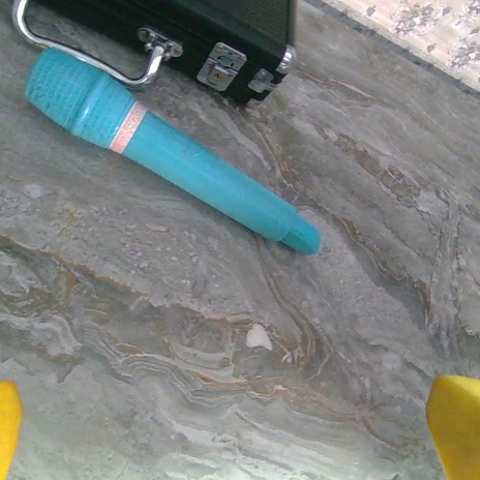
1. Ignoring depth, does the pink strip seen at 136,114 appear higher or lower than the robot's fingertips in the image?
Higher.
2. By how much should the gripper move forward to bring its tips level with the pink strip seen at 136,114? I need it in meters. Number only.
0.202
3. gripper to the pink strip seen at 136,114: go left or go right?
left
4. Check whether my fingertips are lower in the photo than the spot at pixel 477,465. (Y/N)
N.
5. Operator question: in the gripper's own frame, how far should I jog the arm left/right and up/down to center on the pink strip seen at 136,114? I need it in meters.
left: 0.055; up: 0.038
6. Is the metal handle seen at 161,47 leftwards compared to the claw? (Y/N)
Y.
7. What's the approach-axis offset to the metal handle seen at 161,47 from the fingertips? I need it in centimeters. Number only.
27.4
